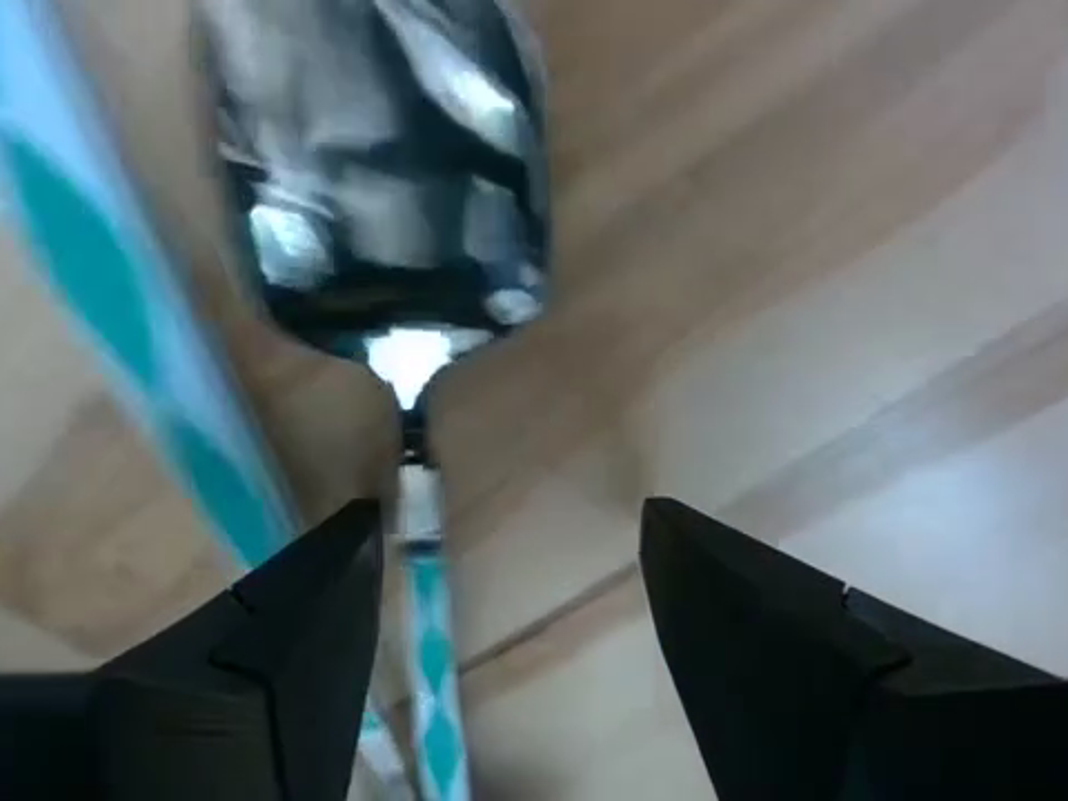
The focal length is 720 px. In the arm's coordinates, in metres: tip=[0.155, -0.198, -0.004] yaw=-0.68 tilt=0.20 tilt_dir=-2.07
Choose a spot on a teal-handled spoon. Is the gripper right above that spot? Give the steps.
Teal-handled spoon: at (386, 201)
Spot straight below the gripper: (512, 527)
Error right in the picture ≈ -0.017 m
Error up in the picture ≈ 0.052 m
Picture right, in the arm's axes = (cos(yaw), sin(yaw)) = (cos(-0.68), sin(-0.68)) = (0.778, -0.629)
Picture up, in the arm's axes = (-sin(yaw), cos(yaw)) = (0.629, 0.778)
Move = error right × picture right + error up × picture up = -0.017 × (0.778, -0.629) + 0.052 × (0.629, 0.778) = (0.019, 0.051) m
Goal = tip + move = (0.155, -0.198) + (0.019, 0.051) = (0.174, -0.147) m
Distance to move = √(0.019² + 0.051²) = 0.054 m
Lined up (within 0.02 m)? 0.054 ≥ 0.02, so no
